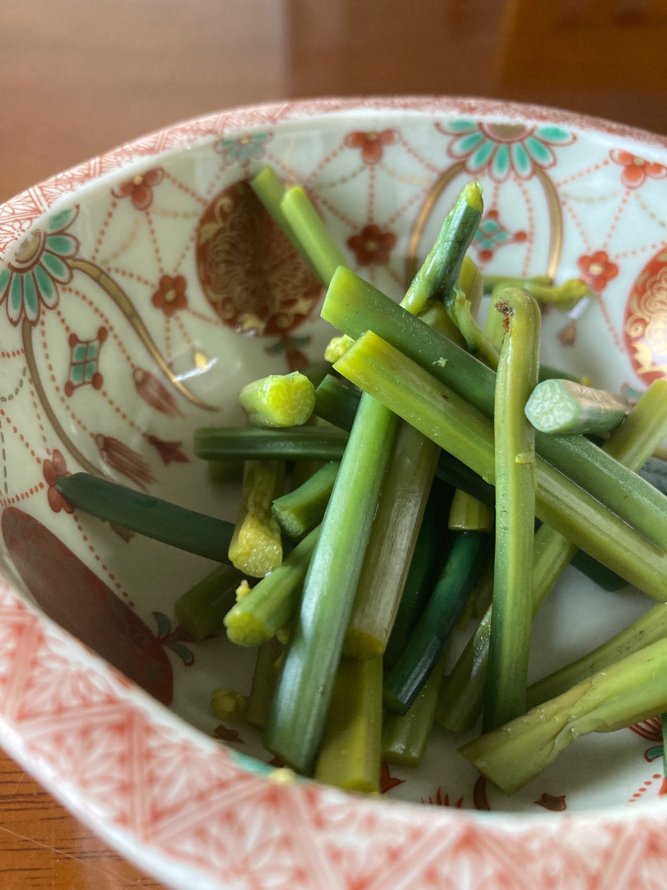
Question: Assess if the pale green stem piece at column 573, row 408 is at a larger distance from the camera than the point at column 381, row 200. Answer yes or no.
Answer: no

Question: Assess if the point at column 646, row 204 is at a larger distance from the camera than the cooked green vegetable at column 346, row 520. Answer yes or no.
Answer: yes

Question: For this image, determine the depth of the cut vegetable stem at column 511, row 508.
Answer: 8.9 cm

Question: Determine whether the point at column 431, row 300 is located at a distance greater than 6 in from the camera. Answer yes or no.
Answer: no

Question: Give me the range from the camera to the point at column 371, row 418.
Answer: 9.4 cm

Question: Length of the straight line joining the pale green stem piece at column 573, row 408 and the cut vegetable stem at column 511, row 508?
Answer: 1.0 cm

